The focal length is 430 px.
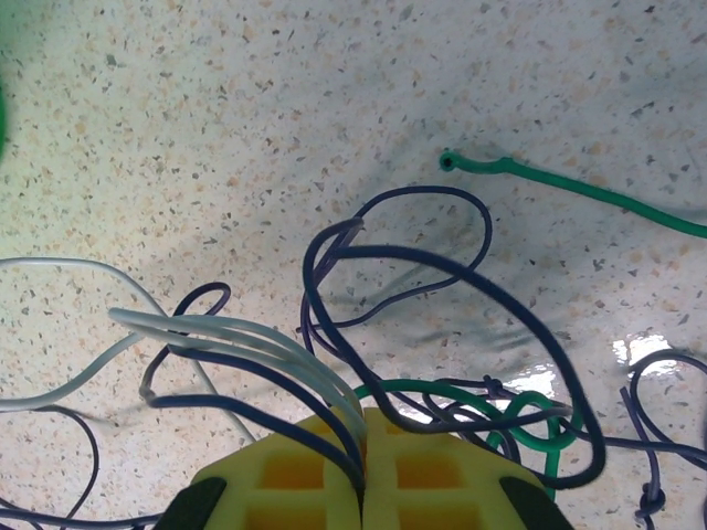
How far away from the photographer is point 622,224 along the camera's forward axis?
0.381 feet

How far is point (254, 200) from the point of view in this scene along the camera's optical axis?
0.141 metres

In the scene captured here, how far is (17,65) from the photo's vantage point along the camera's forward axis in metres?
0.152

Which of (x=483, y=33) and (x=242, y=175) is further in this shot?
(x=242, y=175)

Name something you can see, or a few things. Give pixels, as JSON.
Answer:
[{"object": "cables", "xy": [407, 255]}]

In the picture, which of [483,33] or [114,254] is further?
[114,254]

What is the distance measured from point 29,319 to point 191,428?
84 mm

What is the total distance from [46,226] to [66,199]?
0.053 feet

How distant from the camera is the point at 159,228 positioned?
15.3 centimetres

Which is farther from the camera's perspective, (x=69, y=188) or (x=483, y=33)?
(x=69, y=188)

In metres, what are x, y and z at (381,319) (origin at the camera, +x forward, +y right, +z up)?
(0.140, 0.009, -0.016)

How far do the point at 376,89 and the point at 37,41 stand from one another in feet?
0.398

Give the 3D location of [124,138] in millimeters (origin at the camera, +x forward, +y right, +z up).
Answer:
(148, -80, 45)

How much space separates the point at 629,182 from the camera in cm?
11.3

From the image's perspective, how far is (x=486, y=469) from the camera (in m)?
0.065

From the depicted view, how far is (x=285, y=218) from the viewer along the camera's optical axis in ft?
0.460

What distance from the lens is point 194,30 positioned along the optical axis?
0.437 ft

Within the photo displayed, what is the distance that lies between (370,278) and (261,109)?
0.206 feet
